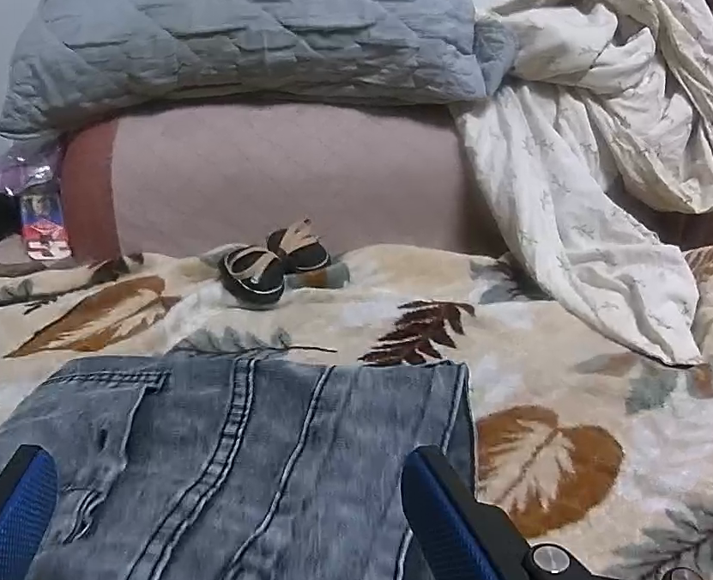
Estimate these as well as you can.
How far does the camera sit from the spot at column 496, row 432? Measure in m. Somewhere near 0.328 metres.
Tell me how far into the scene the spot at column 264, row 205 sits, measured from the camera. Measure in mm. That's 583 millimetres.
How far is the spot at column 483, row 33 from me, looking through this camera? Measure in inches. Its depth is about 21.7 inches.
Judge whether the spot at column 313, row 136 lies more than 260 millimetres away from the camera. yes
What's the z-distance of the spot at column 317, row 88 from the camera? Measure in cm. Maybe 57.5 centimetres.
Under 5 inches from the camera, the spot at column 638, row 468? no
